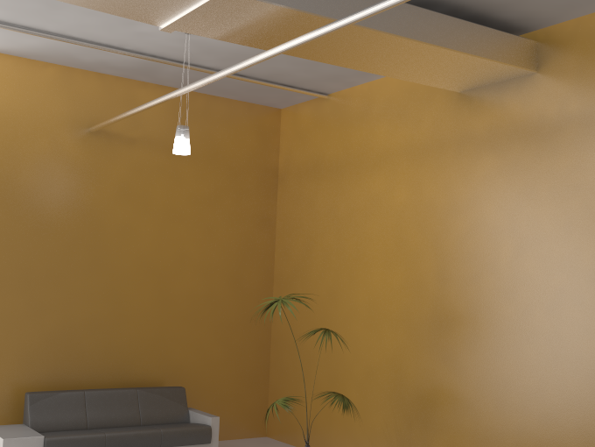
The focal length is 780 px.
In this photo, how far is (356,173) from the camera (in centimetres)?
934

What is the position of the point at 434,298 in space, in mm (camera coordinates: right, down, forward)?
(1427, 780, 8088)

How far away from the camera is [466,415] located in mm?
7586

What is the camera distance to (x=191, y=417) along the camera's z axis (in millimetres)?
9264

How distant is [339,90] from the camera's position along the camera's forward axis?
975cm

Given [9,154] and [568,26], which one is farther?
[9,154]

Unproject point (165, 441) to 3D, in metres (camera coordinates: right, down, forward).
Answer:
(-1.44, 2.38, 8.48)

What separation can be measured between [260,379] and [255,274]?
4.61 ft

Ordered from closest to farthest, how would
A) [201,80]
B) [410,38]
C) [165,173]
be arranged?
[410,38] → [201,80] → [165,173]

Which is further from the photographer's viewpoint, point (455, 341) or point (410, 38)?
point (455, 341)

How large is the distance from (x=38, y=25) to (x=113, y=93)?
1.80 meters

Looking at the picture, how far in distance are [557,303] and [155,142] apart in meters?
5.31

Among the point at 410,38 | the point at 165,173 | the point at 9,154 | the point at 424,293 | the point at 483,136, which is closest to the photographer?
the point at 410,38

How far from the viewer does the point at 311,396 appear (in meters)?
9.72

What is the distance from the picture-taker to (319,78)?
923 centimetres

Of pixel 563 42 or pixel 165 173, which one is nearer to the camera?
pixel 563 42

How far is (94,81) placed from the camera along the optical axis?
934 cm

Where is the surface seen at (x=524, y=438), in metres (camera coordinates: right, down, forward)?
(2.05, 1.94, 7.00)

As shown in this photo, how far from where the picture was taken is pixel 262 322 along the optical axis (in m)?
10.5

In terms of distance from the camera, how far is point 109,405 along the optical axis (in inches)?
347

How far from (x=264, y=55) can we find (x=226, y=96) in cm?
437

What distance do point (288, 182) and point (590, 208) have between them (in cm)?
474

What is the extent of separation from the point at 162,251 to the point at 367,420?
325cm
